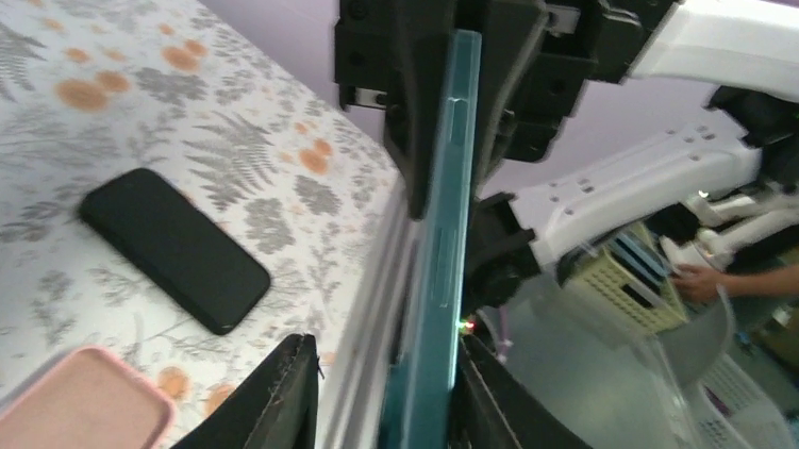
1. Were the phone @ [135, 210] exchanged with an item placed at the very middle of the picture, in which direction, right or left, would the phone be carried?
Right.
2. Compared with panning left, does panning the camera right carry more or less chance of the pink case @ [92, 405] blocking the middle of the view?
Less.
